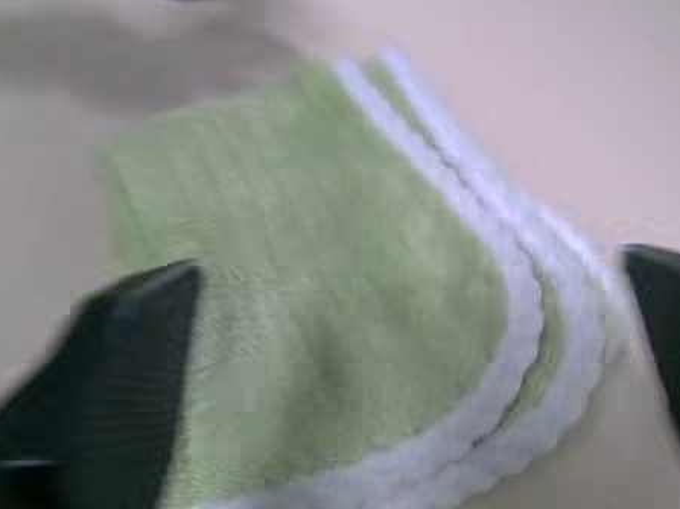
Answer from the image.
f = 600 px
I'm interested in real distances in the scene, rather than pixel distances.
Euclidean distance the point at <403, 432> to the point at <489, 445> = 2.2 cm
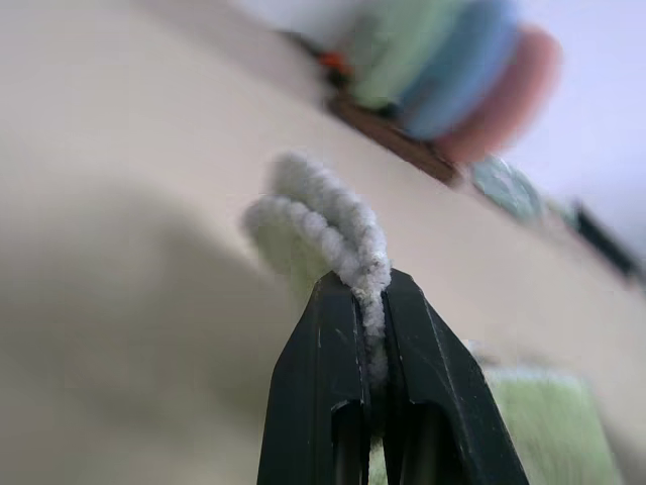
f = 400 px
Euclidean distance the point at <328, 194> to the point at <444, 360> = 4.7 cm
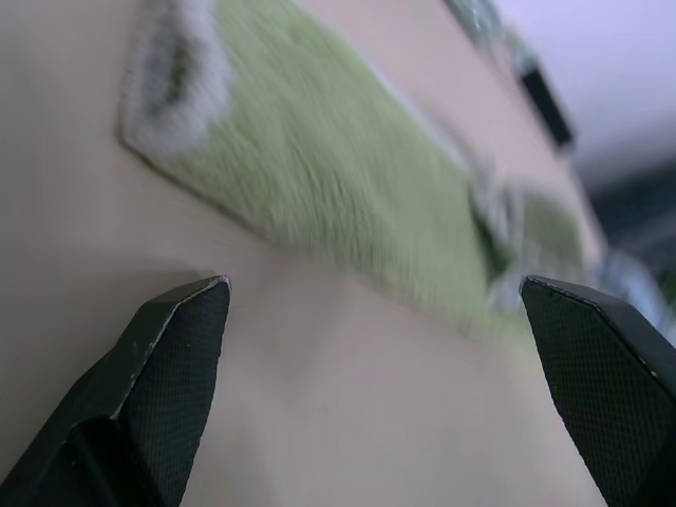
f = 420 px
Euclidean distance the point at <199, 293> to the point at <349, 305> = 6.1 cm
